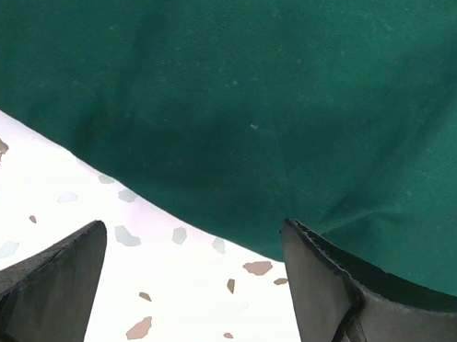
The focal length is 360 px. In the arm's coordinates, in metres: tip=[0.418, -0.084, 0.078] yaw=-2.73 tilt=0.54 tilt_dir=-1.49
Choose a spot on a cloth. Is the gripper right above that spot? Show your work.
Cloth: at (256, 83)
Spot straight below the gripper: (177, 174)
Error right in the image ≈ 0.044 m
Error up in the image ≈ 0.050 m
Image right, in the arm's axes = (cos(yaw), sin(yaw)) = (cos(-2.73), sin(-2.73)) = (-0.916, -0.400)
Image up, in the arm's axes = (-sin(yaw), cos(yaw)) = (0.400, -0.916)
Move = error right × image right + error up × image up = 0.044 × (-0.916, -0.400) + 0.050 × (0.400, -0.916) = (-0.020, -0.063) m
Goal = tip + move = (0.418, -0.084) + (-0.020, -0.063) = (0.398, -0.147) m
Length of the move = √((-0.020)² + (-0.063)²) = 0.066 m
Lined up (within 0.02 m)? 0.066 ≥ 0.02, so no
